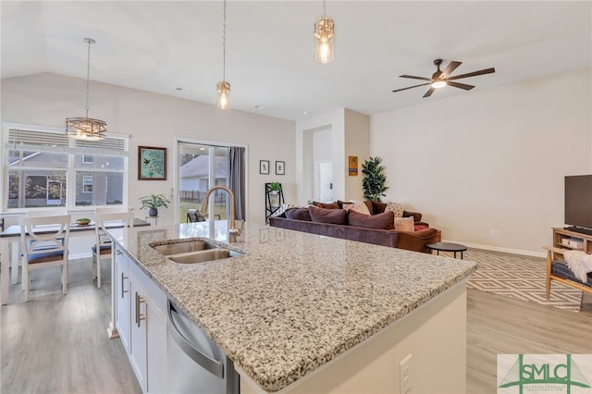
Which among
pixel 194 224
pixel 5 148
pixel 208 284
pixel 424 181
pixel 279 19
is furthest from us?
pixel 424 181

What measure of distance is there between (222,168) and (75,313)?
4379mm

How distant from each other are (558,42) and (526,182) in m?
2.27

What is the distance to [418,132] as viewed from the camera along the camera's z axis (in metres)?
6.21

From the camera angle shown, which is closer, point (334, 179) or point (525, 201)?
point (525, 201)

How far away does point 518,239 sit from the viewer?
193 inches

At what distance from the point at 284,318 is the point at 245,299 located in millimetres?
176

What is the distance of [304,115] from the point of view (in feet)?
23.0

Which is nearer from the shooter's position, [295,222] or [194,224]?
[194,224]

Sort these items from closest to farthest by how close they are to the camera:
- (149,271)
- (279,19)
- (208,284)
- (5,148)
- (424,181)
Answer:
1. (208,284)
2. (149,271)
3. (279,19)
4. (5,148)
5. (424,181)

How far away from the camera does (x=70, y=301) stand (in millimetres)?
2928

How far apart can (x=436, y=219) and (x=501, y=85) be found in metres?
2.81

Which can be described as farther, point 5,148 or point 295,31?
point 5,148

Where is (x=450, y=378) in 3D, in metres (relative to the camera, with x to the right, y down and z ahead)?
(0.61, 0.72, 1.08)

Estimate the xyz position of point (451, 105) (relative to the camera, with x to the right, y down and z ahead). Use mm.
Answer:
(3249, -1899, 5688)

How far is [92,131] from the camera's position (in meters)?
3.56

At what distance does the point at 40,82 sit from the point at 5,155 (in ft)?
4.14

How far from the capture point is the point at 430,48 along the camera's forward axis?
3.74 metres

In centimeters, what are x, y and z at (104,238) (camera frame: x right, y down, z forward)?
(-279, 60, 397)

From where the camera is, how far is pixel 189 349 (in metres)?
0.81

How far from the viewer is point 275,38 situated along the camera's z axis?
3.48 m

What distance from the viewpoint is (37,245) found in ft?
10.9

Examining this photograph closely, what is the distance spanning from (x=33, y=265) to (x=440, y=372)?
3928 mm
